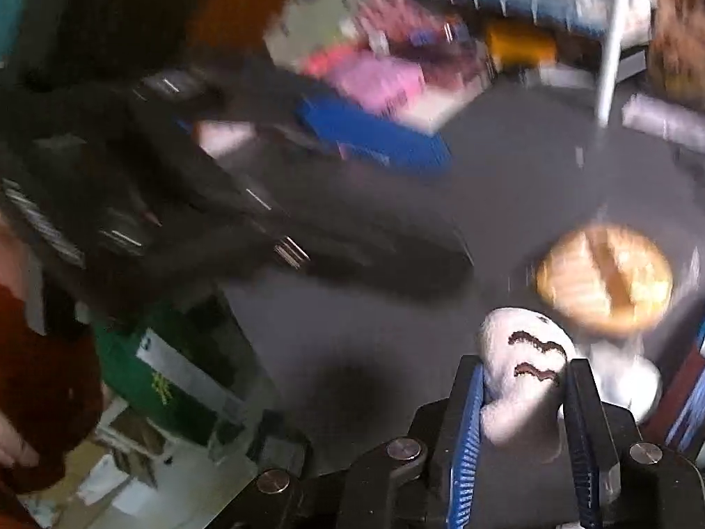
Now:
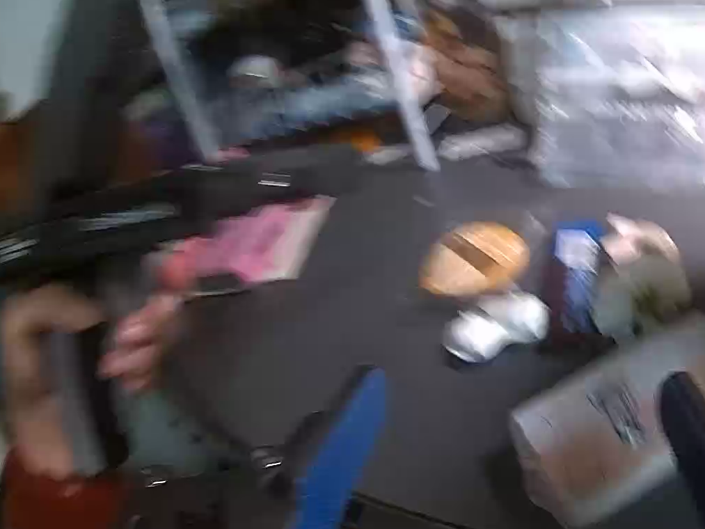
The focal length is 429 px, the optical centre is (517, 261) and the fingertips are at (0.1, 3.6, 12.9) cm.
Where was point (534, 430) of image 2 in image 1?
out of view
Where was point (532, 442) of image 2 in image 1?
out of view
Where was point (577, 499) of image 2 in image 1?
out of view
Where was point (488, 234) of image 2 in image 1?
[640, 257]
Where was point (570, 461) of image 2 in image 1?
out of view
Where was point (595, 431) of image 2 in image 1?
out of view
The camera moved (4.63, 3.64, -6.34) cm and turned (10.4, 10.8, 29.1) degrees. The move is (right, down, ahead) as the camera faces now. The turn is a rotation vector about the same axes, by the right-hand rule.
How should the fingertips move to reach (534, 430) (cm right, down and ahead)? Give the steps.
In image 1: out of view, so can't triangulate
Depth by eye ≈ 18.0 cm
Right of the camera ≈ 0.8 cm
Down from the camera ≈ 7.5 cm
Offset = (right, down, depth) - fingertips = (0.8, 7.5, 18.0) - (0.1, 3.6, 12.9) = (0.7, 3.9, 5.1) cm
Would closing now pinch that exact spot? no
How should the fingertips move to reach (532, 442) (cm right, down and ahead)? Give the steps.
In image 1: out of view, so can't triangulate
Depth by eye ≈ 17.7 cm
Right of the camera ≈ 0.7 cm
Down from the camera ≈ 7.9 cm
Offset = (right, down, depth) - fingertips = (0.7, 7.9, 17.7) - (0.1, 3.6, 12.9) = (0.6, 4.3, 4.8) cm
Would closing now pinch that exact spot? no
